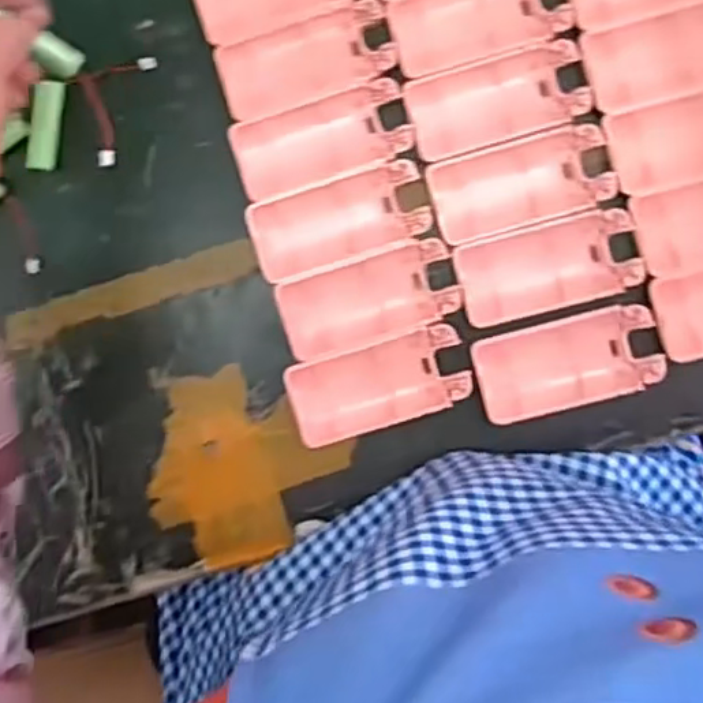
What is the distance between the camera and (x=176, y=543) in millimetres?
483

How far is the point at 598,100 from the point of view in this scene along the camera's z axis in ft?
1.394

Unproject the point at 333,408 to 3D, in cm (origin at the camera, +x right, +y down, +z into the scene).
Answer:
(-0.9, 2.8, 45.7)

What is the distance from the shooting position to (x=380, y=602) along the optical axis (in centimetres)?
30.4

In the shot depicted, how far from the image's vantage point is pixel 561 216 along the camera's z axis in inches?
17.12

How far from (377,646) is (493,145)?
0.262 meters

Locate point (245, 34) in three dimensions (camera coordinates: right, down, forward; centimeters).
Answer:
(-5.9, -17.6, 44.3)

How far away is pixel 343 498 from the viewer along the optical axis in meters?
0.474

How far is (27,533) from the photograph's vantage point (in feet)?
1.610

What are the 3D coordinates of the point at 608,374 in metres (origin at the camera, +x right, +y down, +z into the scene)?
(0.134, 0.010, 0.442)

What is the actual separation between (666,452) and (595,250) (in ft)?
0.476

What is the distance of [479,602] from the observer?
0.936 feet

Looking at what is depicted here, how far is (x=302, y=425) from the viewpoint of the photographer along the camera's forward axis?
0.458 metres

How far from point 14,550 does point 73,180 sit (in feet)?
0.695

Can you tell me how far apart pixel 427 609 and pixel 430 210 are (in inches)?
8.59

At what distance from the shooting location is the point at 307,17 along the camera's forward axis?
0.442 metres

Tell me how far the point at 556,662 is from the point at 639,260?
9.81 inches

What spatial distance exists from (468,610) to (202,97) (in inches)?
12.11
